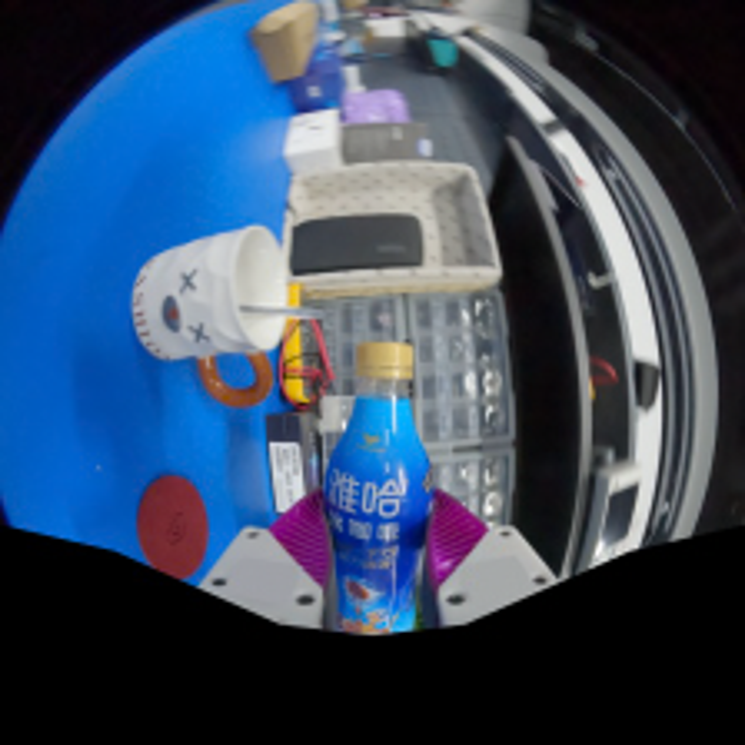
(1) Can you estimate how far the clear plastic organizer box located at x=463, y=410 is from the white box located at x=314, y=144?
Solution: Approximately 55.6 cm.
